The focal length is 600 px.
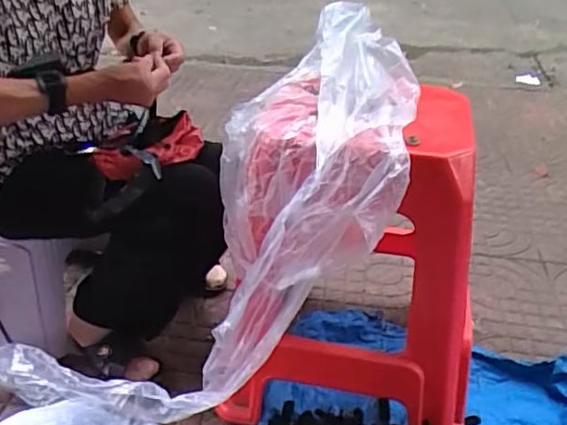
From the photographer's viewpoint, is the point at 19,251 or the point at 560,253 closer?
the point at 19,251

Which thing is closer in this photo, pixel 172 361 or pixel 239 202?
pixel 239 202

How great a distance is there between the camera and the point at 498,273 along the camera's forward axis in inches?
55.92

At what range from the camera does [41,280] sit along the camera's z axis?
1.06m

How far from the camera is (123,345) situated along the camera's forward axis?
1.12m

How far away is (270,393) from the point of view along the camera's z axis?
1008 mm

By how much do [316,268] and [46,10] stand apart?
0.58 m

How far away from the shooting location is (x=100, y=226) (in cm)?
97.8

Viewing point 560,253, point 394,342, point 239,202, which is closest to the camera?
point 239,202

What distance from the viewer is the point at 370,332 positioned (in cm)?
116.8

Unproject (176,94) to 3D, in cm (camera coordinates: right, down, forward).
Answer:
(-41.0, -45.1, 232.3)

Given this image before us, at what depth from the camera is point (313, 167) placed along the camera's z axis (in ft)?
2.58

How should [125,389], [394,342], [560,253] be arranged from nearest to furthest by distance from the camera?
1. [125,389]
2. [394,342]
3. [560,253]

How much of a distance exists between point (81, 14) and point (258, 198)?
0.46 m

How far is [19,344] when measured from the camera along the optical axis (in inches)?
42.07

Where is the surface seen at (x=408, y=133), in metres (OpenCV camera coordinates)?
(0.168, -0.106, 0.812)

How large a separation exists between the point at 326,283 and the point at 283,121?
0.58m

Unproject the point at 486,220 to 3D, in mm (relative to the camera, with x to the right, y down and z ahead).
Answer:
(552, 23, 1630)

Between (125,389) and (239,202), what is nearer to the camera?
(239,202)

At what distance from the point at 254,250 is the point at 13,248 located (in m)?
0.46

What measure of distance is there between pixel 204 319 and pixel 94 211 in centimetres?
39.1

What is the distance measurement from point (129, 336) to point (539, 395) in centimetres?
75.0

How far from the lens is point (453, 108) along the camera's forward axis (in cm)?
94.3
